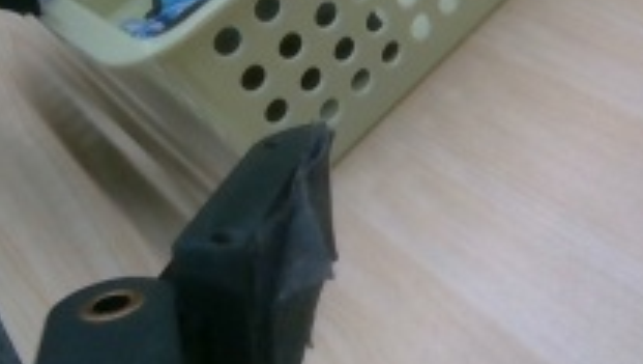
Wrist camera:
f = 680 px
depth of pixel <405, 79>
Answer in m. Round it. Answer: approx. 0.25 m
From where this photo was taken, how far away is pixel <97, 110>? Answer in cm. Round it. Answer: approx. 33 cm
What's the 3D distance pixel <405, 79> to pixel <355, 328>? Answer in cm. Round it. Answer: approx. 9 cm
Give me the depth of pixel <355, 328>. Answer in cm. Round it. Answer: approx. 21 cm
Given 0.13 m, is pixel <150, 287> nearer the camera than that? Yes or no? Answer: yes
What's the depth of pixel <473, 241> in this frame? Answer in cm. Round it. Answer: approx. 20 cm
